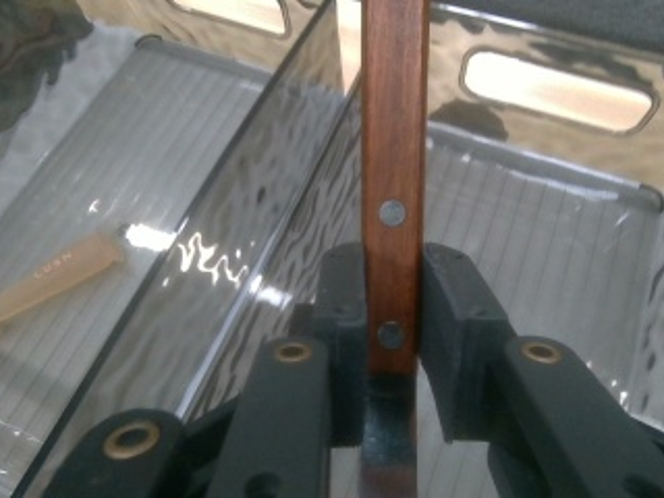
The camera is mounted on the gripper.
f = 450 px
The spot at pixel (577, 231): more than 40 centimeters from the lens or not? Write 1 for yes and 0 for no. 0
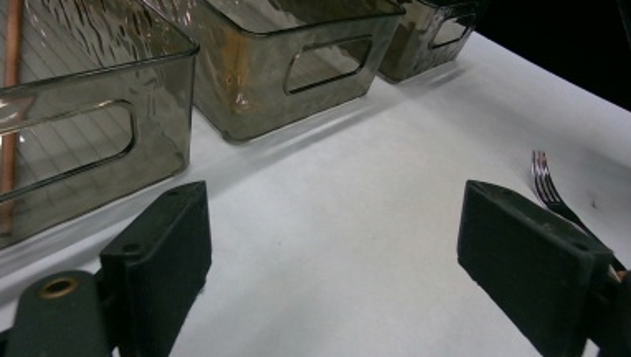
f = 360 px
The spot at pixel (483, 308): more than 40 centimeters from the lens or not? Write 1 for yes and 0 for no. 0
